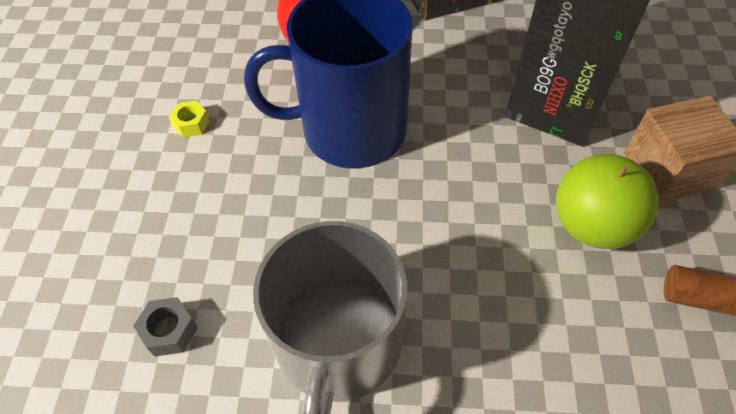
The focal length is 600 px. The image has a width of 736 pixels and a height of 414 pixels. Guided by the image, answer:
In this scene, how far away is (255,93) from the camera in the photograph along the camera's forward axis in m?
0.437

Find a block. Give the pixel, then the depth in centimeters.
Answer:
(687, 147), 40.9 centimeters

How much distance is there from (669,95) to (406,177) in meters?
0.240

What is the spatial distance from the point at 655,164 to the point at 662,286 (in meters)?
0.089

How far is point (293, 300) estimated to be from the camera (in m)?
0.404

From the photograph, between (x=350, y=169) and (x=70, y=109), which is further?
(x=70, y=109)

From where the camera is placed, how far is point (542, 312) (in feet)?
1.312

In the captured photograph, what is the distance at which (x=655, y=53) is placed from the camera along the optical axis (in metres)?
0.530

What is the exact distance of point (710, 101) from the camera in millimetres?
432

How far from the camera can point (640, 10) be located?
1.193 feet

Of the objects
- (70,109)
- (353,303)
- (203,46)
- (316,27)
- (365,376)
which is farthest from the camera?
(203,46)

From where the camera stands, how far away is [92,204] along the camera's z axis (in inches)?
17.86

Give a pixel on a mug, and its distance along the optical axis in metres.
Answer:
(341, 97), 0.400 metres

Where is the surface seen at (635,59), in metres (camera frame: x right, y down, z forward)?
(0.236, -0.130, 0.526)

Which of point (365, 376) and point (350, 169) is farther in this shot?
point (350, 169)

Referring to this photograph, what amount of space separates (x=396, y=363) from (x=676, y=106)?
0.271 meters

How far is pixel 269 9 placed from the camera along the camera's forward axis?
0.570 metres

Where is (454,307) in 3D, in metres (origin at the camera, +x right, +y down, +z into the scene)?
(0.058, 0.068, 0.403)

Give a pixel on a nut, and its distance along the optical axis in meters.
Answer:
(156, 316), 0.393 meters

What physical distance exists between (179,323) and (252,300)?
0.050 meters
